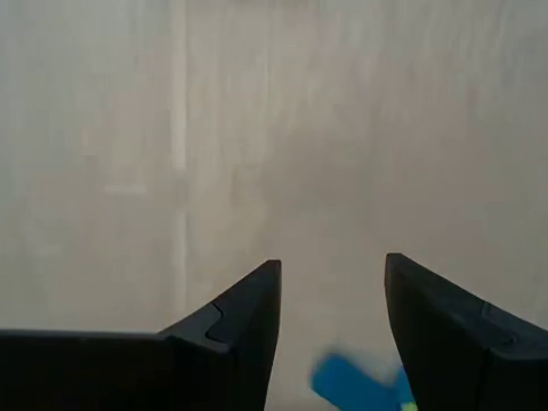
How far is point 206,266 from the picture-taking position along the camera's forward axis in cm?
27.4

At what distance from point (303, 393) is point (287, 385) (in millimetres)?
14

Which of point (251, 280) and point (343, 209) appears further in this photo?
point (343, 209)

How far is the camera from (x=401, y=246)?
0.27 meters

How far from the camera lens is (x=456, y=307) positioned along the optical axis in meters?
0.07

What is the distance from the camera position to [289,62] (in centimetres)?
25.1

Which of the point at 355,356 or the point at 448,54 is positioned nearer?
the point at 448,54

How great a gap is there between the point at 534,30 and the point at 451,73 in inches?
2.40

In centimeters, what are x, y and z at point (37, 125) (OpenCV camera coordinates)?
(-16.7, -5.7, 26.4)

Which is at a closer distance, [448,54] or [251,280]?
[251,280]

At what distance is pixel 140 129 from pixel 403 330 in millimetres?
229

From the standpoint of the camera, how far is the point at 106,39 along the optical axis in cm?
25.4

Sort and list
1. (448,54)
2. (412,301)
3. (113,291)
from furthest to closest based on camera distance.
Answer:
(113,291) > (448,54) > (412,301)

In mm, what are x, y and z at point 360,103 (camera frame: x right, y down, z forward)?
(59, -70, 253)

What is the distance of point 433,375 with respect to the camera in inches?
2.90

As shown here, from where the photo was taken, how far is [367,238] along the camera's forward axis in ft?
0.87

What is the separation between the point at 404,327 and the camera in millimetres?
88

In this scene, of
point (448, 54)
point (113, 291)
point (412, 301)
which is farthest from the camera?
point (113, 291)

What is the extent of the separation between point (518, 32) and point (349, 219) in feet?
0.55

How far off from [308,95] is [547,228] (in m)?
0.20

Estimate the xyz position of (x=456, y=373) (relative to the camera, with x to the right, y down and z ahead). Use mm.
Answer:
(33, 31, 66)

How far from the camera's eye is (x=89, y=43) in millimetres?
254

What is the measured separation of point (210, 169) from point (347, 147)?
3.84 inches
